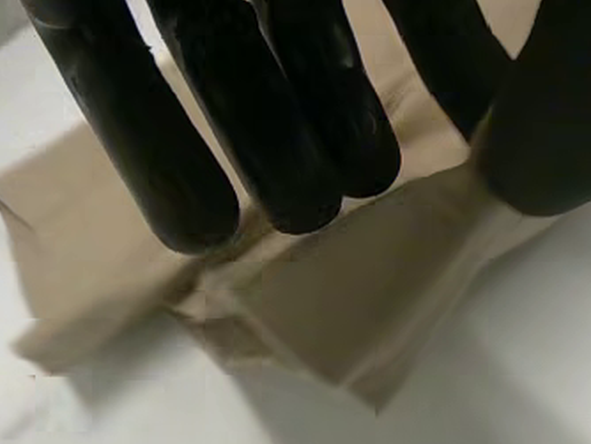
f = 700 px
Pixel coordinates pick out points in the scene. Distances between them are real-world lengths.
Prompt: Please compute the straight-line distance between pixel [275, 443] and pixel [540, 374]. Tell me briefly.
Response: Approximately 10.7 centimetres.

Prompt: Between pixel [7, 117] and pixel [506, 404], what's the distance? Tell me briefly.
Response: Around 55.2 centimetres.

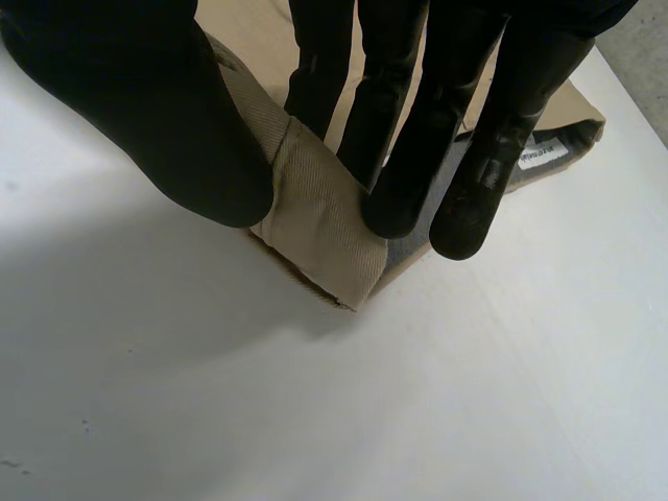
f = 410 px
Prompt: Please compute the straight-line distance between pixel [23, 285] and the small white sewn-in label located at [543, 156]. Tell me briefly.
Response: Approximately 33.7 centimetres.

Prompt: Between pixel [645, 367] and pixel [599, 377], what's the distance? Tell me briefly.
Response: Around 6.3 centimetres.

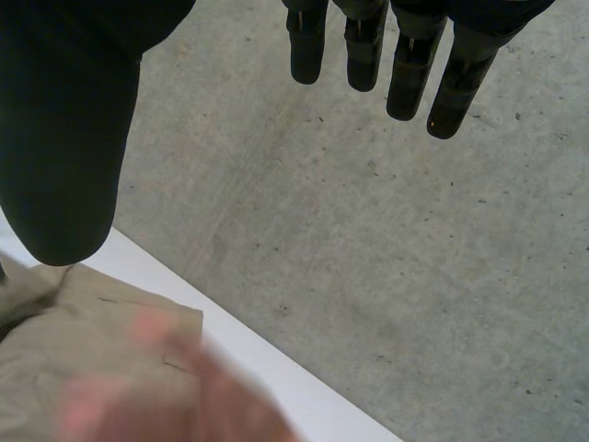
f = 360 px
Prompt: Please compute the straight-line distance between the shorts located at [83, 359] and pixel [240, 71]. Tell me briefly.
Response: Approximately 56.6 centimetres.

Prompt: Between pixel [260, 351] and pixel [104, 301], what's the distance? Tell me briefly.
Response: Around 29.5 centimetres.

